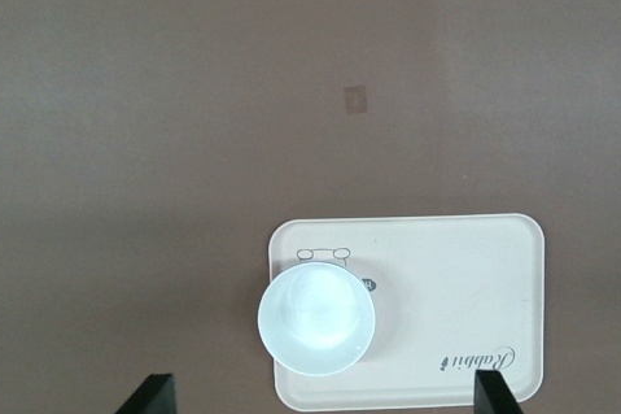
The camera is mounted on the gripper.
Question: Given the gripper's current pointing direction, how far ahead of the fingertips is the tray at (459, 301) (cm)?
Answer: 40cm

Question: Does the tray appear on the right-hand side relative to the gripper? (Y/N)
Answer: Y

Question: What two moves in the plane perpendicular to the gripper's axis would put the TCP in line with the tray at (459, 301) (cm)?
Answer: right by 12cm, then down by 10cm

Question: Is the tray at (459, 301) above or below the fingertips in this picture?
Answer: above

